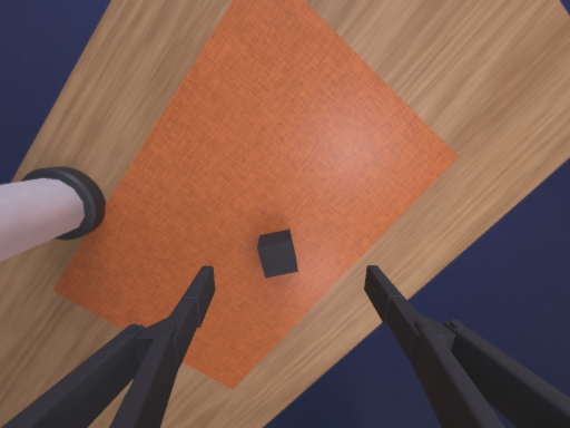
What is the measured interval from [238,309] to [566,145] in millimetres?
484

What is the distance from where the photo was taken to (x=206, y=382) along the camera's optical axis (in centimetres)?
40.2

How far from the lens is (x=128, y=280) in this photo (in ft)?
1.121

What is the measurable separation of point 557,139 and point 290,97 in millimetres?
338

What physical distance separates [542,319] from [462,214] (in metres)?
1.712

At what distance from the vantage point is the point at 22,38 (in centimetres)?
92.6

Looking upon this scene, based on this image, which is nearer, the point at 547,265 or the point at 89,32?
the point at 89,32

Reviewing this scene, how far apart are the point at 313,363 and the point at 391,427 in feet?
5.876

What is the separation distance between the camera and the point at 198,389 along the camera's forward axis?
0.406m

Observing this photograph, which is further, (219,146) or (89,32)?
(89,32)

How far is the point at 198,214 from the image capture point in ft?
1.038

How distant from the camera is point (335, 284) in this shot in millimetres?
354

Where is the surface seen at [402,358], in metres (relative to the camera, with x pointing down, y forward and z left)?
(0.852, 1.425, -0.694)

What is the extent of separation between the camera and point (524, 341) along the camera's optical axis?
1.411 metres

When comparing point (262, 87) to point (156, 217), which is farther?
point (156, 217)

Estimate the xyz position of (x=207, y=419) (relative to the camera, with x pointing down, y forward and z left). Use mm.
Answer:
(363, 426, 137)

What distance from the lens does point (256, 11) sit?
0.255m
